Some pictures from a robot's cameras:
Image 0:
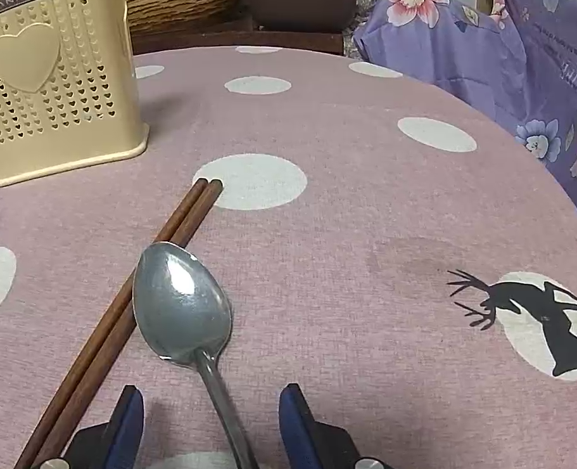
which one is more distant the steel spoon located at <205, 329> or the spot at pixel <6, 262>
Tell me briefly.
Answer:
The spot at pixel <6, 262> sits farther back.
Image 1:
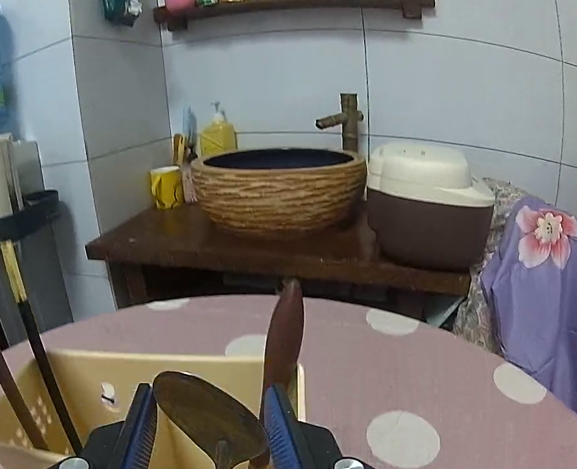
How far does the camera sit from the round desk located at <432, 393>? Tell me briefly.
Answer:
Maybe 0.359 m.
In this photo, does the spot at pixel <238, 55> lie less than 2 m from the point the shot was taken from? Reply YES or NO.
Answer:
YES
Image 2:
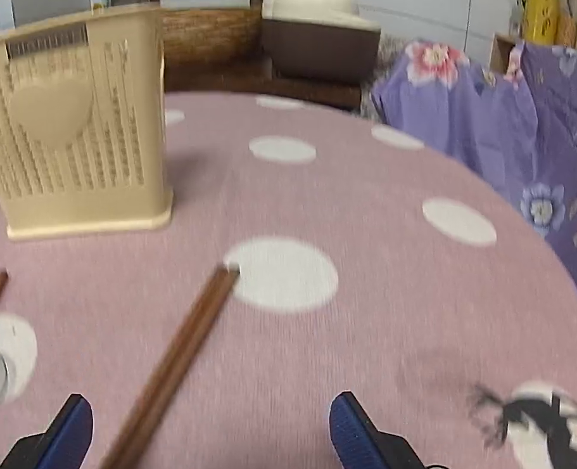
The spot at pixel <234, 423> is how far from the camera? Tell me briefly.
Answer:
Somewhere near 0.152 m.
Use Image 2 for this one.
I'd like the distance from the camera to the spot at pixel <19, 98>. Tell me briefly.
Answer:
Close to 0.190 m.
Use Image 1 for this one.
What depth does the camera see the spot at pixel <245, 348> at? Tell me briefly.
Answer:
I'd estimate 0.434 m.
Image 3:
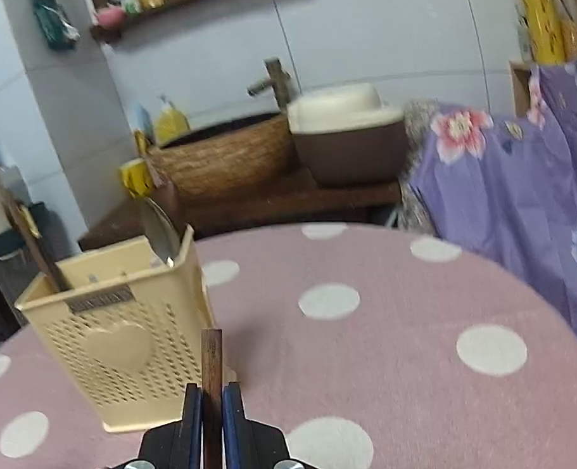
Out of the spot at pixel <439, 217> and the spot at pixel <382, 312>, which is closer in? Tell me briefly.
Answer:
It's the spot at pixel <382, 312>.
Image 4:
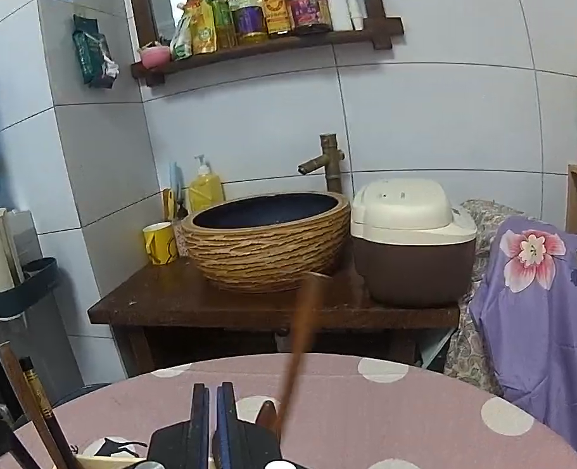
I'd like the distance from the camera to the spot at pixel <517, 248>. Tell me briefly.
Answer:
Maybe 0.637 m.
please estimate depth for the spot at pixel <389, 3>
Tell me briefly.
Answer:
Estimated at 0.922 m.
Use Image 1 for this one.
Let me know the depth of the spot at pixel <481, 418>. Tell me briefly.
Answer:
Depth: 0.321 m.
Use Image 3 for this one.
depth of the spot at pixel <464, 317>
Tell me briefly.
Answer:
Roughly 0.368 m from the viewpoint.
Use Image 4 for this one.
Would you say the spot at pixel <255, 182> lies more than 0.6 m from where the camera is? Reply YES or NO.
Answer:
YES
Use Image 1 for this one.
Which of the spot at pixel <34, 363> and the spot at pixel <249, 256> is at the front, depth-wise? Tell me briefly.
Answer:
The spot at pixel <34, 363> is in front.
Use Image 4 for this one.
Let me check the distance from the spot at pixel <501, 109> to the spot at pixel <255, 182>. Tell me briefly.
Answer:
I'd say 0.762 m.
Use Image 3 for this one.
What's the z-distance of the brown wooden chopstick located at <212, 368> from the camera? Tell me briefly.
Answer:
0.114 m, roughly.
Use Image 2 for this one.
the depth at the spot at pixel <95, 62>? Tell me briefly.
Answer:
It's 0.193 m away.
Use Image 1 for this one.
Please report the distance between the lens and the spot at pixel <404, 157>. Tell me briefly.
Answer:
Approximately 0.596 m.
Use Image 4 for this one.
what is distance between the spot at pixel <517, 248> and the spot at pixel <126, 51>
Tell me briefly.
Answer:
Just about 1.138 m.
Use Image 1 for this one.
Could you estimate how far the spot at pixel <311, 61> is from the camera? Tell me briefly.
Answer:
Depth: 1.005 m.
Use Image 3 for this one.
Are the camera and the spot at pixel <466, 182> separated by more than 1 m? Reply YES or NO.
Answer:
NO
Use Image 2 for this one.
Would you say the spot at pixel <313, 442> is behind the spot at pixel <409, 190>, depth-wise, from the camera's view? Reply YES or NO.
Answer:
NO
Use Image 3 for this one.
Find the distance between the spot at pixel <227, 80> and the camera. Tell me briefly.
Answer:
It's about 1.153 m away.
